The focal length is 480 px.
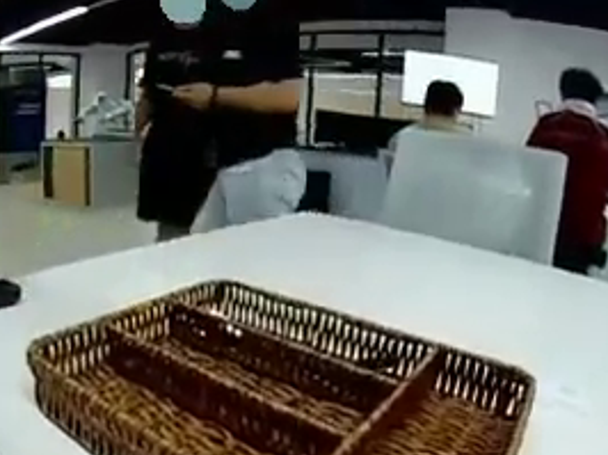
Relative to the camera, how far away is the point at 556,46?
4.13 metres

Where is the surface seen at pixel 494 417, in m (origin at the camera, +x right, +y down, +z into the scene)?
(0.176, 0.160, 0.386)

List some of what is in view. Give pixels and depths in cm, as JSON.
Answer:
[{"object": "tray", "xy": [280, 424], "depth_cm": 30.8}]

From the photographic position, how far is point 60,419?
31.6 centimetres

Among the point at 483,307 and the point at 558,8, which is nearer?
the point at 483,307

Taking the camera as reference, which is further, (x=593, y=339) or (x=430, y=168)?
(x=430, y=168)

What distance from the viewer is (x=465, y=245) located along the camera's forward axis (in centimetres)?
114.5

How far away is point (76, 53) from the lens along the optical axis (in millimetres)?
5458

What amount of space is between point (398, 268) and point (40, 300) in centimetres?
61.9

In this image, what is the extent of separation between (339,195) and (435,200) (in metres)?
3.18

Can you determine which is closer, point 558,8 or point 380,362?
point 380,362

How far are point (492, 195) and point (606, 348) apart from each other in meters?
0.57

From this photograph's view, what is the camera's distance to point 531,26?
14.018ft

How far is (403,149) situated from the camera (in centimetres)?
125.5

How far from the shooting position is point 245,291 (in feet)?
1.72

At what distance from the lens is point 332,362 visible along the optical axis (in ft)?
1.27

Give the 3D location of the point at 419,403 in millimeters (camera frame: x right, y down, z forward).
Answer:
(102, 146, 388)

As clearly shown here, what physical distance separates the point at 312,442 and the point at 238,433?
6.3 cm
